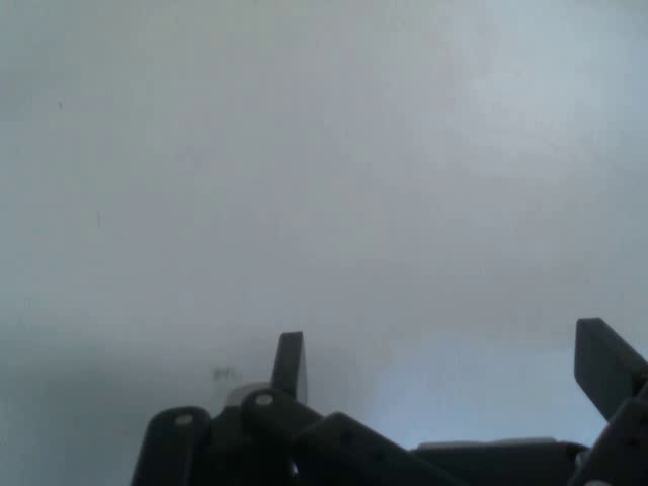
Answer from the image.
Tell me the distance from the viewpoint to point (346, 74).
About 27.0 cm
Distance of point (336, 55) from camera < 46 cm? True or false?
True
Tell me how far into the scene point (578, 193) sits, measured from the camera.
About 27.9 cm
